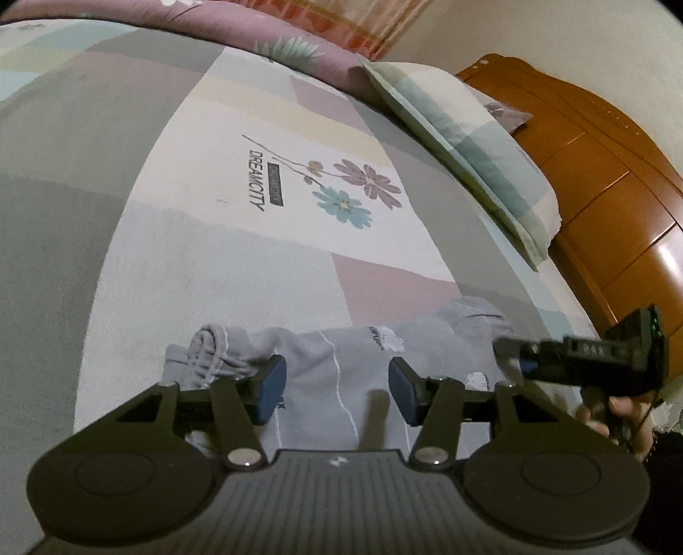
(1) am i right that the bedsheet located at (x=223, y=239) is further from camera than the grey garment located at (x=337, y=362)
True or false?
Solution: true
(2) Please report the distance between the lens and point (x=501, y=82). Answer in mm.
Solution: 1219
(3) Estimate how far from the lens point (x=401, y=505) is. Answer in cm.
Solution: 4.8
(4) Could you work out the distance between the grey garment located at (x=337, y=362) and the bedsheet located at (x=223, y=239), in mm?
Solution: 119
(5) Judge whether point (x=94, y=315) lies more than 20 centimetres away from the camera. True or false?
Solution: false
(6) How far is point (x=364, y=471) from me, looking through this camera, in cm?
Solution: 5.7
